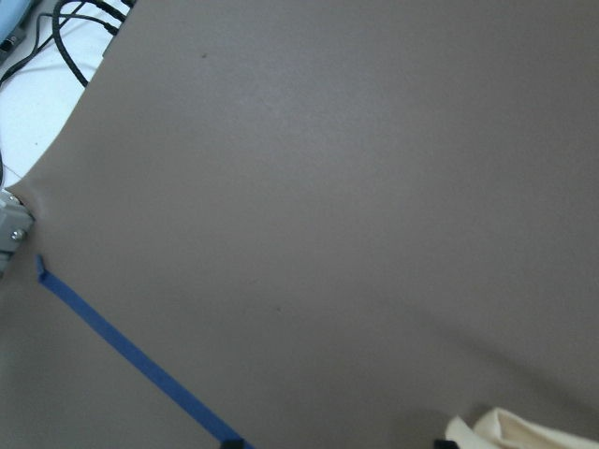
Question: The point at column 94, row 34 vs the point at column 287, row 214: is the first one nearer the camera? Answer yes or no.
Answer: no

Question: Between the point at column 517, row 383 and the point at column 458, row 46, which is further from where the shot was taken?
Answer: the point at column 458, row 46

Question: The point at column 466, row 295 closer than 0.33 m to the lens? Answer yes or no.
Answer: yes

